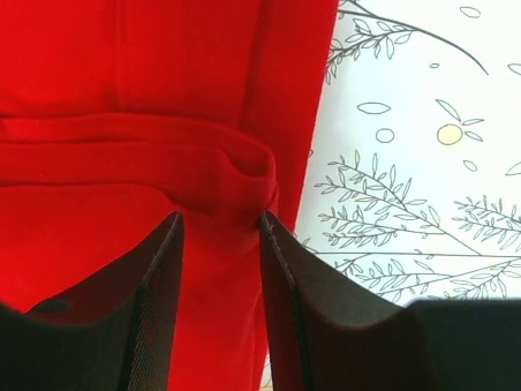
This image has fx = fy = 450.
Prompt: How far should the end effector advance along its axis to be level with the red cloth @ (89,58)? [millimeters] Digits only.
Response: 51

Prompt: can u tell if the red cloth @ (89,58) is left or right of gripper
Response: left

